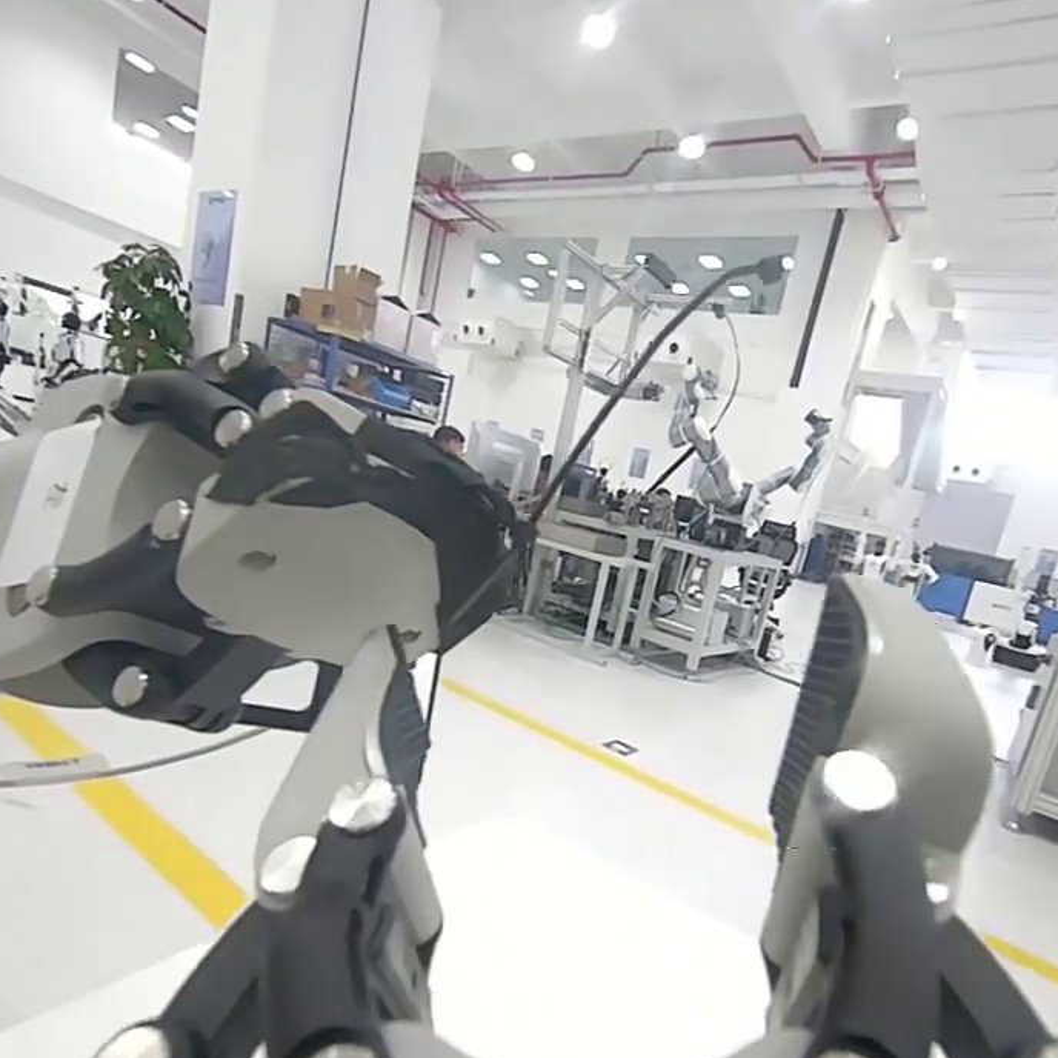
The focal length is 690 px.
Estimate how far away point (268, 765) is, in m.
2.06
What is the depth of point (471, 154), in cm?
687.9
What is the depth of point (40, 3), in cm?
554.3
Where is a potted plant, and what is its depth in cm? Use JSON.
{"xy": [148, 326], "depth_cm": 464.2}
